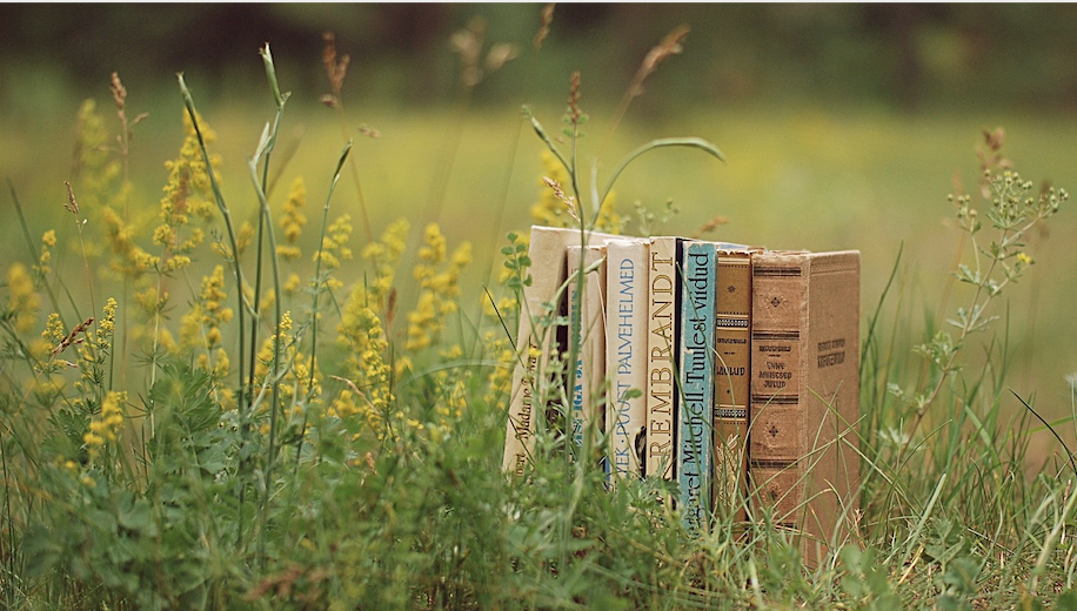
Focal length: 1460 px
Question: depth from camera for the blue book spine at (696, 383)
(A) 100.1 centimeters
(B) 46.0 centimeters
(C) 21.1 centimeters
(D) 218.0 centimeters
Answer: A

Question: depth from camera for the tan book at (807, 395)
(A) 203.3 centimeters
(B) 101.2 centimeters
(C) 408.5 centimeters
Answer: B

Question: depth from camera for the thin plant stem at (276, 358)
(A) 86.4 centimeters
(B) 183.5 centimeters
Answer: A

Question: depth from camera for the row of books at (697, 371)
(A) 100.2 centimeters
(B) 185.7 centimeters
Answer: A

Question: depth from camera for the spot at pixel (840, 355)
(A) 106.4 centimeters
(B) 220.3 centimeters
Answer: A

